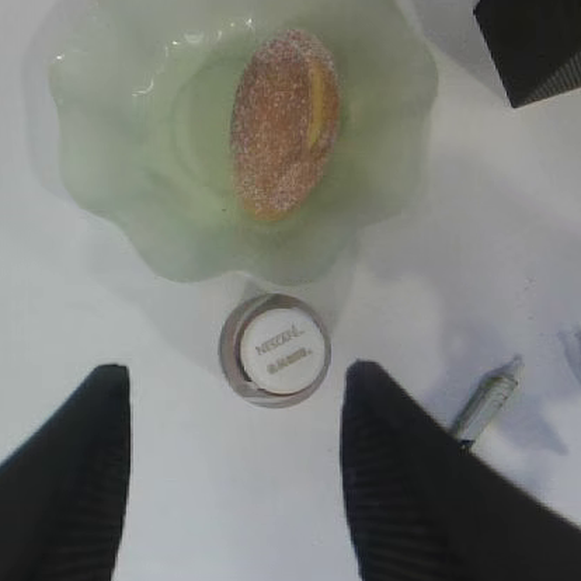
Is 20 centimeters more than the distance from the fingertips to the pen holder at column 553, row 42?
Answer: No
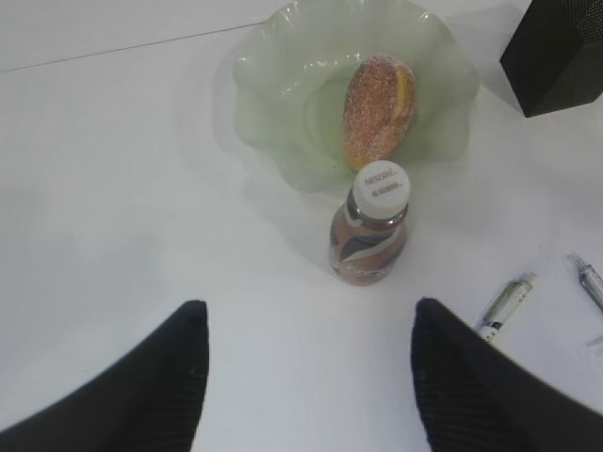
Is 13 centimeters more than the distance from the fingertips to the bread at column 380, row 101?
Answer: No
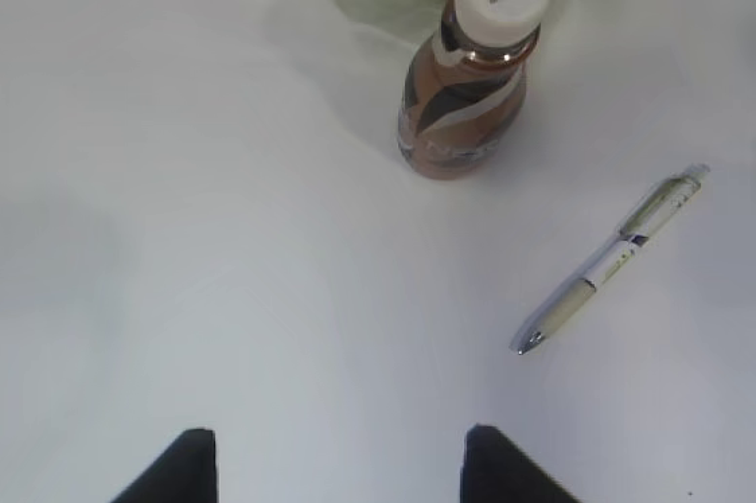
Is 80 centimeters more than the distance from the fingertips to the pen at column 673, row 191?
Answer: Yes
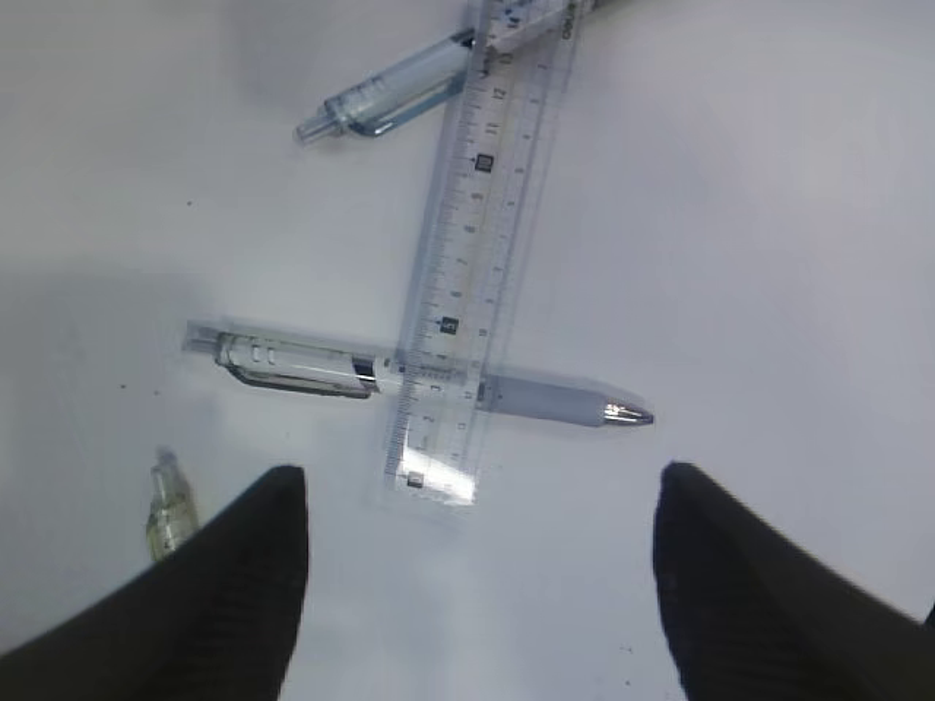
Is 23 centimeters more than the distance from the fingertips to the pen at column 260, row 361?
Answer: Yes
